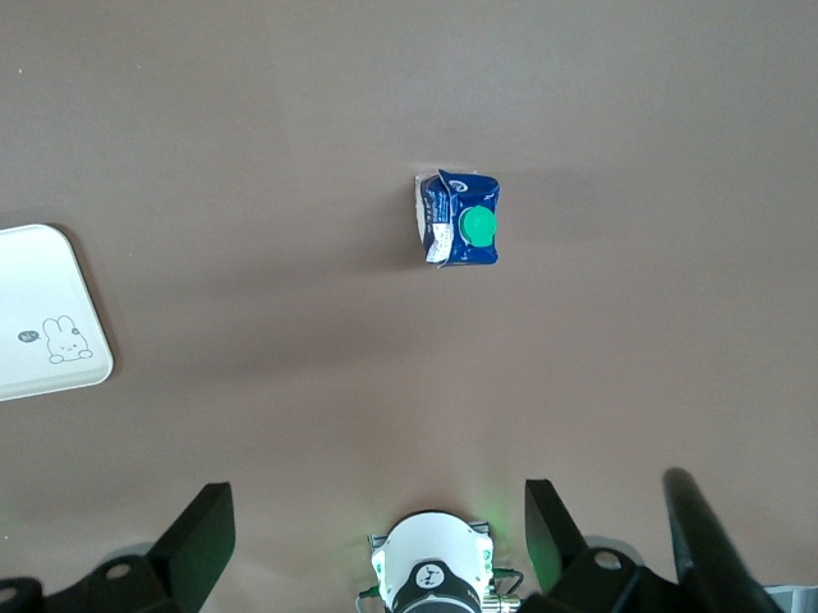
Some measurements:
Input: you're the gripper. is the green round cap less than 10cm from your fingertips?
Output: Nope
